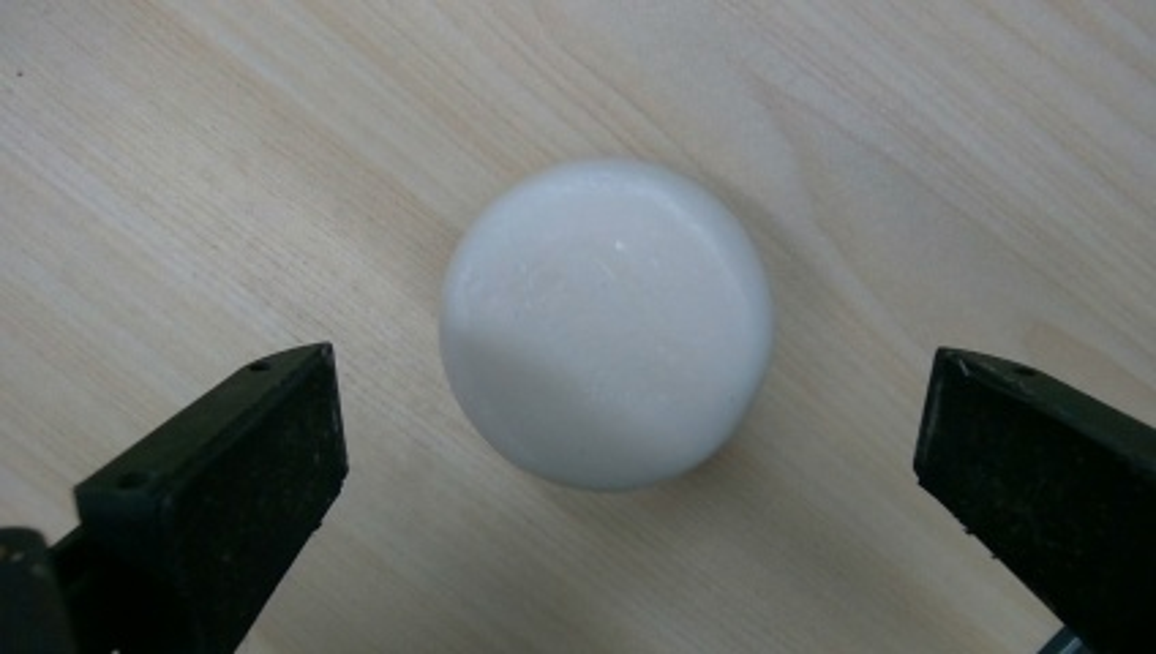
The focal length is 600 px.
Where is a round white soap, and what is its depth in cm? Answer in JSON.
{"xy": [609, 309], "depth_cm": 10.9}
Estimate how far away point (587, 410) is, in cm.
11.0
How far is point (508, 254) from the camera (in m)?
0.11
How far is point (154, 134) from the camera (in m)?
0.14
